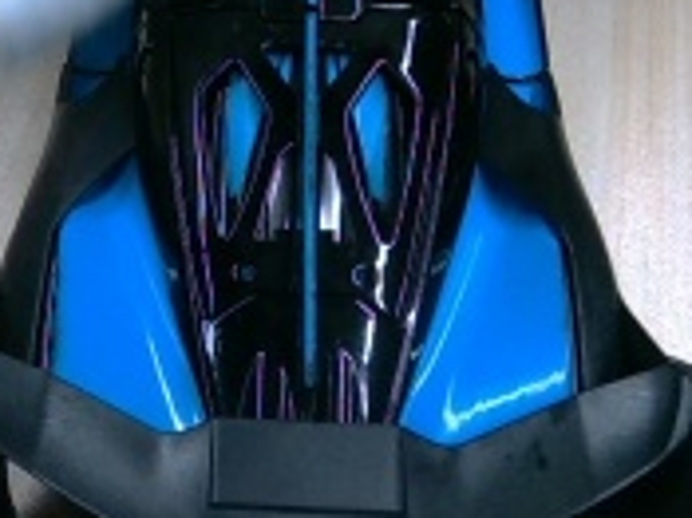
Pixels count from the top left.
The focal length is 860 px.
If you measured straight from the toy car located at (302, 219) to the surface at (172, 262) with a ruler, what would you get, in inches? roughly 0.5 in
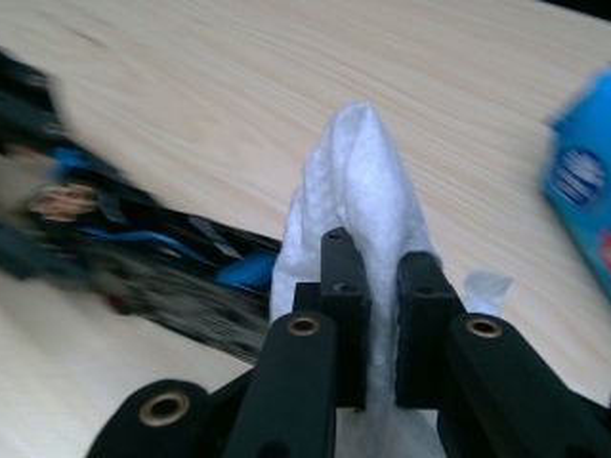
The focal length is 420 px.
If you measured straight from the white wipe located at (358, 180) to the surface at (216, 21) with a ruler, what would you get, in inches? roughly 13.2 in
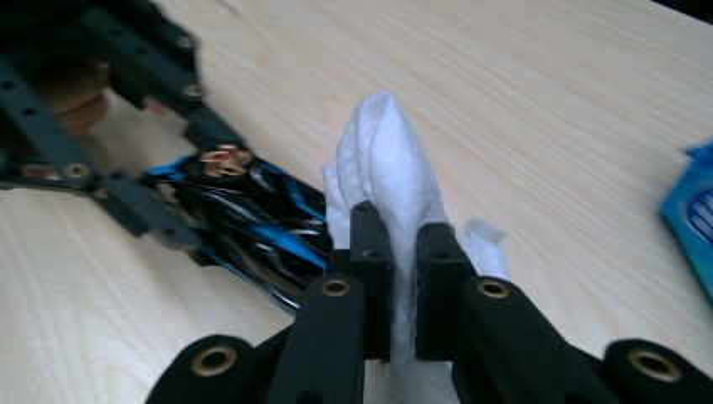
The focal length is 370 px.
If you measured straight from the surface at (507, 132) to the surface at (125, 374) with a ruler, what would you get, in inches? roughly 9.9 in
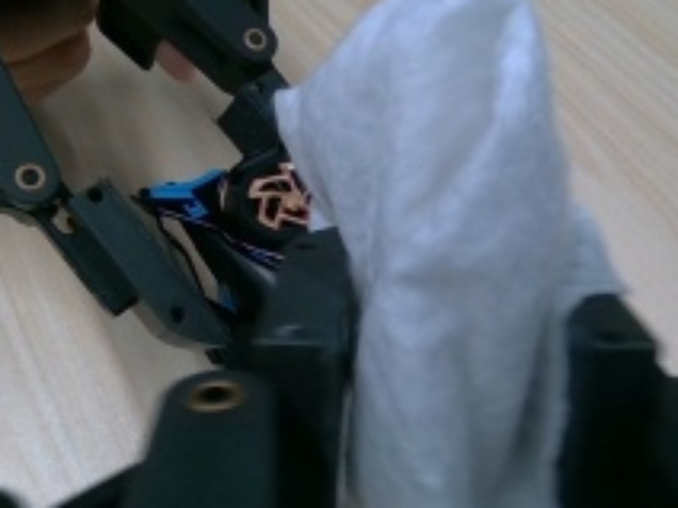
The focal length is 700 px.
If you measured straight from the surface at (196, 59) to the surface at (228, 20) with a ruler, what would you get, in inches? roughly 0.6 in
